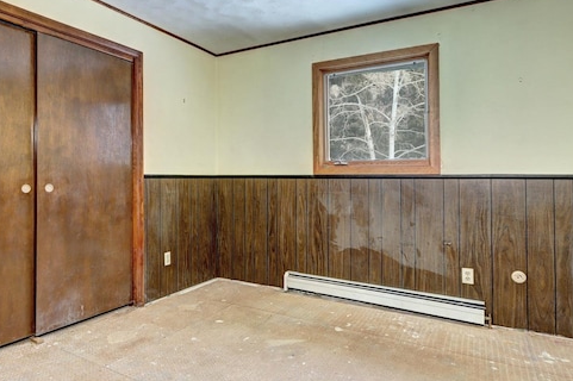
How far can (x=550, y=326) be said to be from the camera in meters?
2.44

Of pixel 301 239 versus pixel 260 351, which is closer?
pixel 260 351

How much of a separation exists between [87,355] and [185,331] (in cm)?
57

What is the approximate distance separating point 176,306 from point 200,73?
2.06 metres

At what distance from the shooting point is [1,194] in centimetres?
198

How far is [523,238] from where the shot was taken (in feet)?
8.19

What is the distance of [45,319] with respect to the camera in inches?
86.3

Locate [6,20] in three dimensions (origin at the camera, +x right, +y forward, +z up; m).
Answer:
(-1.57, 1.94, 0.95)

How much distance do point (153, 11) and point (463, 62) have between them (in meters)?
2.22

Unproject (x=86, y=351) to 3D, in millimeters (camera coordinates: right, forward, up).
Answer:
(-1120, 2027, -901)

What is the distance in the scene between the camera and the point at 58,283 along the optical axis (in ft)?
7.42

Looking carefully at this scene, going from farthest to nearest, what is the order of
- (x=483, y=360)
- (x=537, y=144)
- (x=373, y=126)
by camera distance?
(x=373, y=126), (x=537, y=144), (x=483, y=360)

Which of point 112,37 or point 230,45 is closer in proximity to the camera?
point 112,37

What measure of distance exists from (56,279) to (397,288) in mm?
2332

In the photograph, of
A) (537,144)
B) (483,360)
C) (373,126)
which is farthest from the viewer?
(373,126)

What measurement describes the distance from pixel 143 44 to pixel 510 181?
278 cm

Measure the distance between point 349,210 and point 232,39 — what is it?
1778 millimetres

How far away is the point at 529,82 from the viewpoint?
2459 mm

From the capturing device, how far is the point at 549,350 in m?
2.22

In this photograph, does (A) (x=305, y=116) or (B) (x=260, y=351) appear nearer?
(B) (x=260, y=351)

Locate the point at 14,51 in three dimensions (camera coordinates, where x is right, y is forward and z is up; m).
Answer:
(-1.55, 2.00, 0.79)

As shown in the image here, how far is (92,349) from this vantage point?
2.06 m

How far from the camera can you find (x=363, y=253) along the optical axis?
296cm
